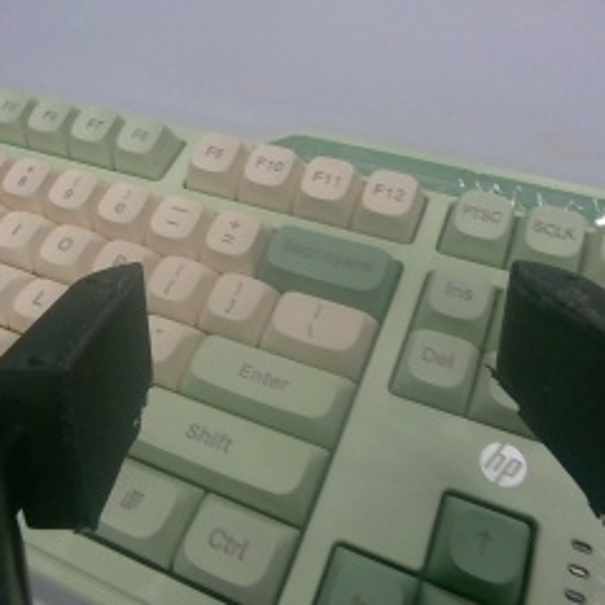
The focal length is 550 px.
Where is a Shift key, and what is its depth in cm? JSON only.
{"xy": [253, 462], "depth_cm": 12.1}
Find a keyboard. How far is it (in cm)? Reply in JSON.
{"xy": [341, 477], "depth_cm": 12.4}
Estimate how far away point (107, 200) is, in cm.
16.8
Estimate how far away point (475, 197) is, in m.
0.152
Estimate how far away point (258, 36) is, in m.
0.292
